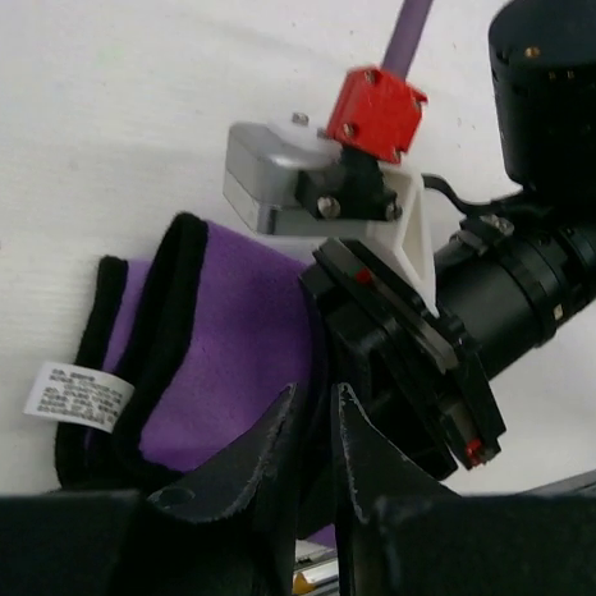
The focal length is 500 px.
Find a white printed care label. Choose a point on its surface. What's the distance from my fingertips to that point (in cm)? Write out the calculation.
Where the fingertips would meet: at (319, 393), depth: about 14.8 cm
White printed care label: at (70, 393), depth: about 19.3 cm
Forward = object depth - fingertip depth = 19.3 - 14.8 = 4.5 cm
Right of the fingertips: about -9.9 cm
Down from the fingertips: about 0.8 cm
Total distance = sqrt(forward^2 + right^2 + down^2) = sqrt(4.5^2 + (-9.9)^2 + 0.8^2) = 10.9 cm
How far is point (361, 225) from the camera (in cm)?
14.3
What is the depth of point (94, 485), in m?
0.189
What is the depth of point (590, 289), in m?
0.191
